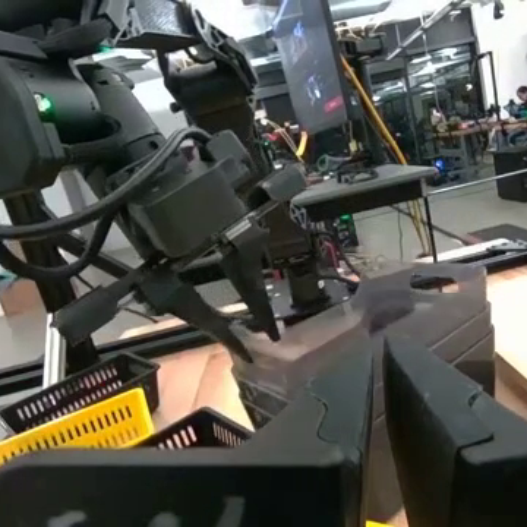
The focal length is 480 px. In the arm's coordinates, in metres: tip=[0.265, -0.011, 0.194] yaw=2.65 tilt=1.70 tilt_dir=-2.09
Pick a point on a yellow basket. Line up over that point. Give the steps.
Yellow basket: at (107, 425)
Where the gripper would land: below the picture
Offset right in the picture: about -0.256 m
Offset up in the picture: about 0.284 m
Picture right, in the arm's axes = (cos(yaw), sin(yaw)) = (cos(2.65), sin(2.65)) = (-0.882, 0.472)
Picture up, in the arm's axes = (-sin(yaw), cos(yaw)) = (-0.472, -0.882)
Move = offset right * picture right + offset up * picture up = -0.256 * (-0.882, 0.472) + 0.284 * (-0.472, -0.882) = (0.092, -0.371) m
Target = tip + move = (0.265, -0.011) + (0.092, -0.371) = (0.357, -0.382) m
Distance to move = sqrt(0.092^2 + (-0.371)^2) = 0.382 m
Lined up before moving (within 0.02 m)? 0.382 >= 0.02, so no
